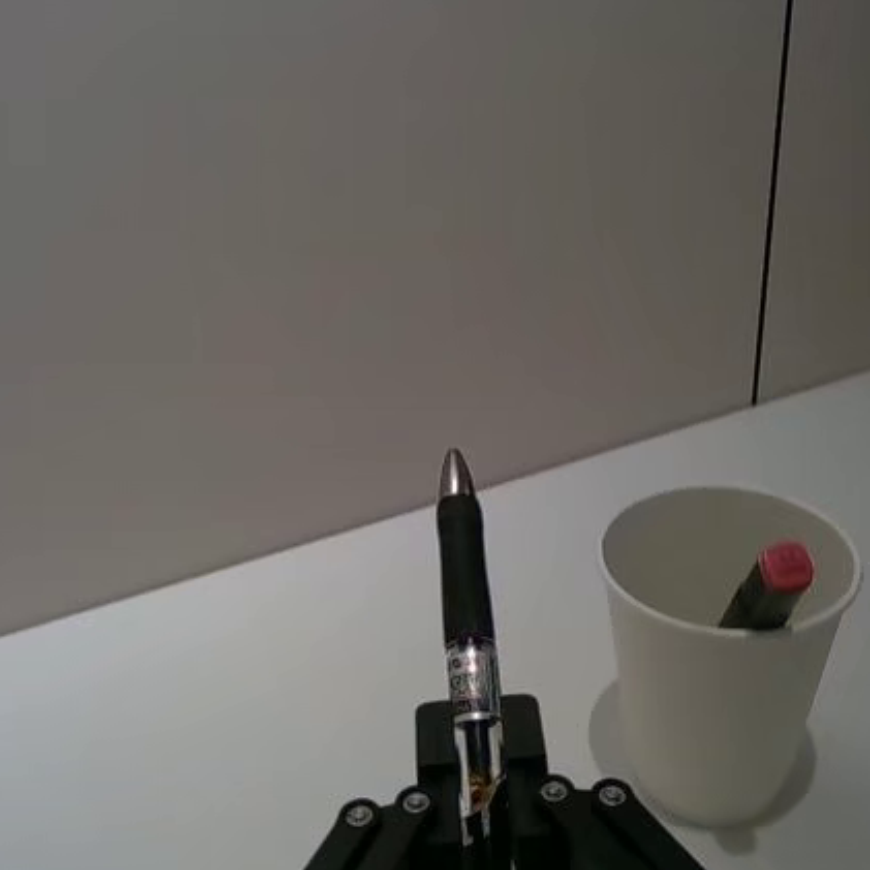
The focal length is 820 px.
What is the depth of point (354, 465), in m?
0.510
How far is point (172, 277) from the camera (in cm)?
41.6
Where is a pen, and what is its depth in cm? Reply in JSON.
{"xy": [761, 606], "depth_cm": 23.4}
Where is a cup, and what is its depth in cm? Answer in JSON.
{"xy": [716, 699], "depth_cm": 27.2}
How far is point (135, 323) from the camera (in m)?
0.419
